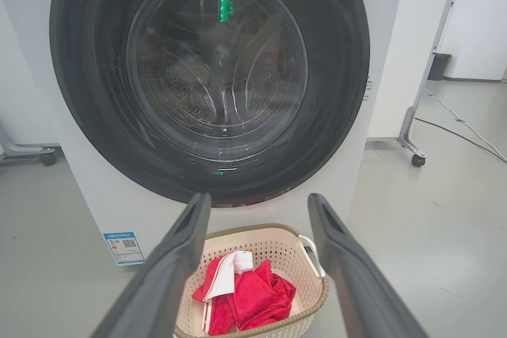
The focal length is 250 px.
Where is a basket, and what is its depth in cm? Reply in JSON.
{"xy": [263, 236], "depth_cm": 56.9}
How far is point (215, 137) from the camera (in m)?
0.489
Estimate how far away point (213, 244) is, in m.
0.539
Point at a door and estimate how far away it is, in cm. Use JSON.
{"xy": [213, 84], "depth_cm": 44.6}
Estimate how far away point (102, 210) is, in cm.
50.3
